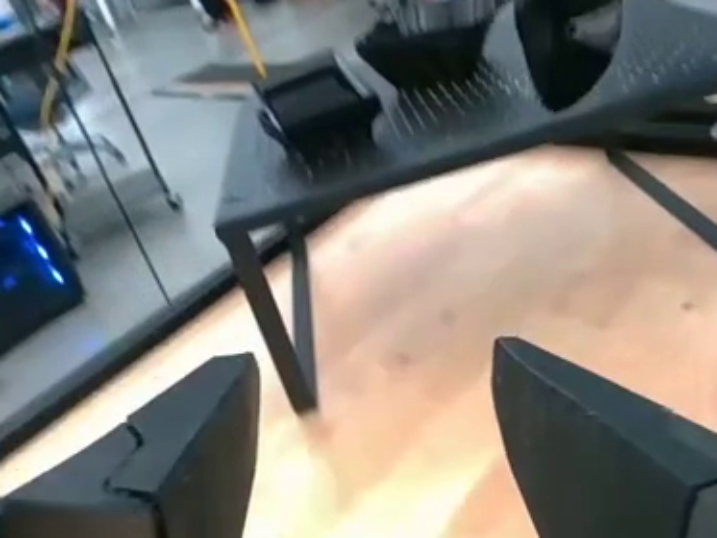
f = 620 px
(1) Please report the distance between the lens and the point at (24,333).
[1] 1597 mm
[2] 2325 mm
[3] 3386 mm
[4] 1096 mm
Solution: 2
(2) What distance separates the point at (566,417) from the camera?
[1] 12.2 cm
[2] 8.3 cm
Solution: 2
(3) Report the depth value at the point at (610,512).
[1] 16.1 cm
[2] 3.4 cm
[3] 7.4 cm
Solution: 3
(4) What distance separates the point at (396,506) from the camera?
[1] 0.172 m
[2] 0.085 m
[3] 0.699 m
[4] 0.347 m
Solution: 4
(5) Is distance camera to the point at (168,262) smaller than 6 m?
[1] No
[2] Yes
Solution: 2
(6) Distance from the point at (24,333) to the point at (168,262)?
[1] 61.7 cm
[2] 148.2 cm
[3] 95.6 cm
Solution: 1
